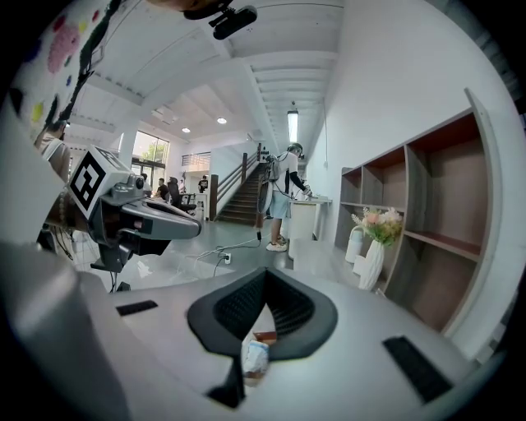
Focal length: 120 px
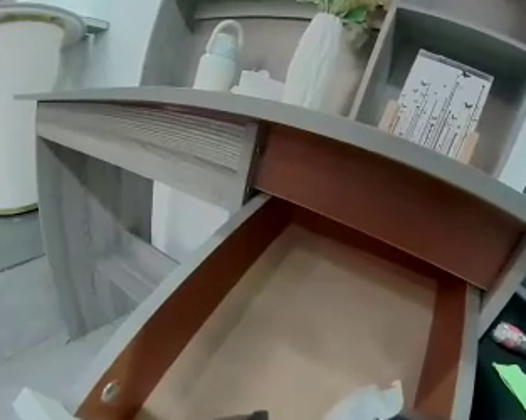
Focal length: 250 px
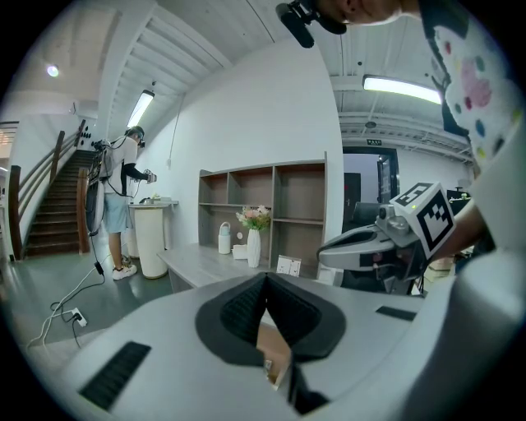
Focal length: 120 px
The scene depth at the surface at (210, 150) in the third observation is 1.02m.
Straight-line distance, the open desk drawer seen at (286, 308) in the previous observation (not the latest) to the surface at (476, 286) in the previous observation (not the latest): 0.15m.
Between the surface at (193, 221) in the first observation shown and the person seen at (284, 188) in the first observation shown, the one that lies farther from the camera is the person seen at (284, 188) in the first observation shown.
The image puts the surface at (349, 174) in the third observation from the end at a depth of 0.76m.
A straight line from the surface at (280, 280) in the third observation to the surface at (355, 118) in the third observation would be 2.83m long.
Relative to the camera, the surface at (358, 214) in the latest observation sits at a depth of 0.76m.
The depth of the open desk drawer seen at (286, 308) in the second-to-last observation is 0.20m.
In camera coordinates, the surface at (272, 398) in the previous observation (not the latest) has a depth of 0.14m.
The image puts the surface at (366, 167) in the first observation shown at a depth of 0.53m.
